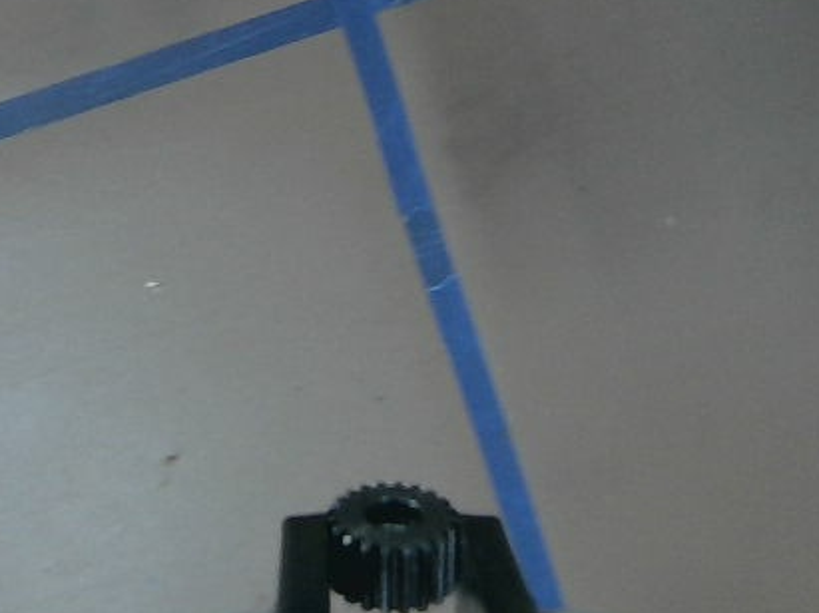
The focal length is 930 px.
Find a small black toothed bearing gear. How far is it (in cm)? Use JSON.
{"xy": [391, 530], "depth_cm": 15.2}
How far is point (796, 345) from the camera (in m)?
0.277
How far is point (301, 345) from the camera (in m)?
0.274
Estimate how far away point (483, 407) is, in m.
0.278
